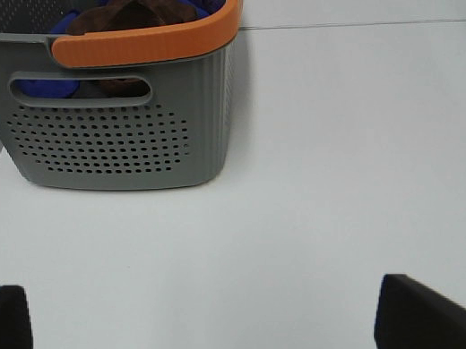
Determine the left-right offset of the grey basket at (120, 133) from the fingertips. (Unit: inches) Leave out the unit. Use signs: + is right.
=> -3
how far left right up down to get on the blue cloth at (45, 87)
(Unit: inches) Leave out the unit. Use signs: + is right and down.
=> -6, +0
